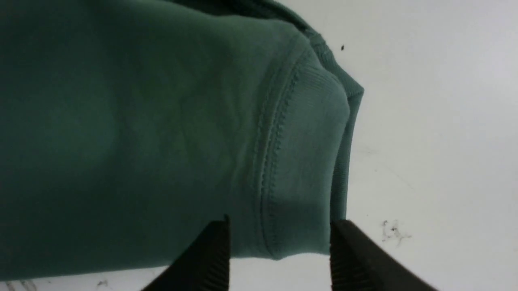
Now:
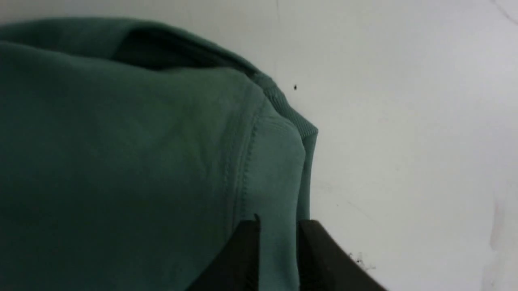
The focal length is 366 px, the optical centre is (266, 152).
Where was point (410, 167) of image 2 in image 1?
[454, 134]
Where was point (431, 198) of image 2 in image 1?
[473, 167]
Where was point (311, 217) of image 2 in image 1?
[349, 181]
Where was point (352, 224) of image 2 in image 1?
[390, 190]
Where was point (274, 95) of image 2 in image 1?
[323, 52]
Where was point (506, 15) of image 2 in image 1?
out of view
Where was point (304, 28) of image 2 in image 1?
out of view
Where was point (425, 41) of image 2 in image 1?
[479, 3]
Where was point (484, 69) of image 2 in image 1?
out of view
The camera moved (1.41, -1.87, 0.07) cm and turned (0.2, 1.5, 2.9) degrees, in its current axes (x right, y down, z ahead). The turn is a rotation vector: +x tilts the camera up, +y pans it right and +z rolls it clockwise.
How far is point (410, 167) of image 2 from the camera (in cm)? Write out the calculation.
Match in image 1: (454, 134)
Lens distortion: small
Corrected for the turn = (454, 134) rotated by (-0.2, -1.5, -2.9) degrees = (441, 126)
Shift in y = 126 - 167 = -41 px
Pixels from centre = 126 - 152 = -26 px
Depth = (focal length * move down - pixels from centre * move ahead) / shift = (366 * (-1.87) - (-26) * 0.07) / (-41) = (-684.42 - (-1.82)) / (-41) = -682.6 / (-41) = 16.6 cm
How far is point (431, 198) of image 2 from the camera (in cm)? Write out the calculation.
Match in image 1: (473, 167)
Lens distortion: small
Corrected for the turn = (473, 167) rotated by (-0.2, -1.5, -2.9) degrees = (461, 158)
Shift in y = 158 - 198 = -40 px
Pixels from centre = 158 - 152 = 6 px
Depth = (focal length * move down - pixels from centre * move ahead) / shift = (366 * (-1.87) - 6 * 0.07) / (-40) = (-684.42 - 0.42) / (-40) = -684.84 / (-40) = 17.1 cm
